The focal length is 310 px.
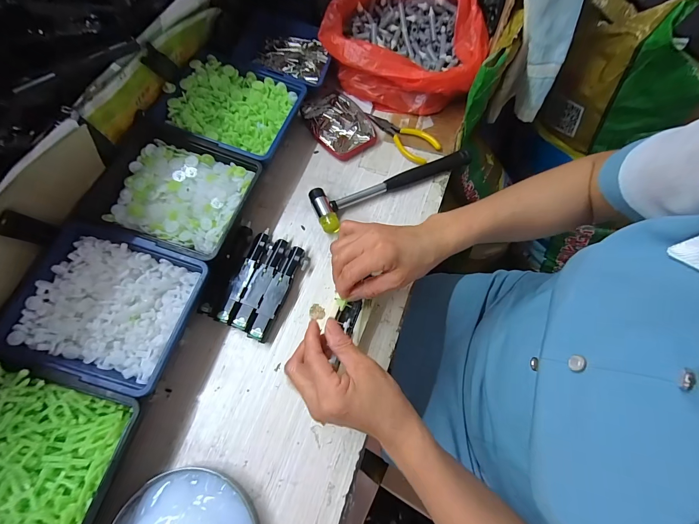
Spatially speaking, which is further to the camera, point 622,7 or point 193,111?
point 622,7

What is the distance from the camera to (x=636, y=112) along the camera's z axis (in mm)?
449

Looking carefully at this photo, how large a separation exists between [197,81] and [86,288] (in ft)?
0.980

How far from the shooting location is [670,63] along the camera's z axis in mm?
383

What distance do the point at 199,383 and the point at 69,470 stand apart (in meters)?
0.123

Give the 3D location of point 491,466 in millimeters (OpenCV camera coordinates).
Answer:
(153, 222, 338)

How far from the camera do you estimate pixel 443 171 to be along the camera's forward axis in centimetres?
44.5

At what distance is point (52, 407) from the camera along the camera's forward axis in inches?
11.84

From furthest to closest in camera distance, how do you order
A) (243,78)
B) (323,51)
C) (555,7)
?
(323,51) > (243,78) > (555,7)

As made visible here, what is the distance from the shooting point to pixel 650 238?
20.8 cm

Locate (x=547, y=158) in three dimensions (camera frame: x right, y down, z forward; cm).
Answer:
(41.9, -21.9, 66.1)

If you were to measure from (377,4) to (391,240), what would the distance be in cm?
46.6

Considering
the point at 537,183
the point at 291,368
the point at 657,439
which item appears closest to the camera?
the point at 657,439

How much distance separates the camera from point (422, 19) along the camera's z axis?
0.501 meters

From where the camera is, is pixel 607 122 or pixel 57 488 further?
pixel 607 122

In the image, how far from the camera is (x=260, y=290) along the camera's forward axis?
0.373 meters

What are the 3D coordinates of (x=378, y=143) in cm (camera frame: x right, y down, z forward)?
(4.4, -18.1, 47.6)

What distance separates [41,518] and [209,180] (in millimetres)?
361

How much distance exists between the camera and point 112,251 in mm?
345

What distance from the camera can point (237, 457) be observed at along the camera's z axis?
1.066ft

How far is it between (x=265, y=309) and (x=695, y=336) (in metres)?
0.348

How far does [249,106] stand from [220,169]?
4.05 inches

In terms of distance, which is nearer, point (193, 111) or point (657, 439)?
point (657, 439)
